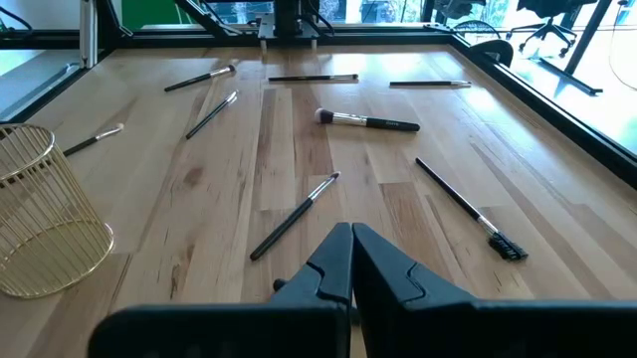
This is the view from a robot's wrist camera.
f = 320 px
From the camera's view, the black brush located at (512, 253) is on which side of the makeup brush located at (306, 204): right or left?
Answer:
right
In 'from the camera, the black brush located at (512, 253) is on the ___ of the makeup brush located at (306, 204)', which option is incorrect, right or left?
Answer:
left
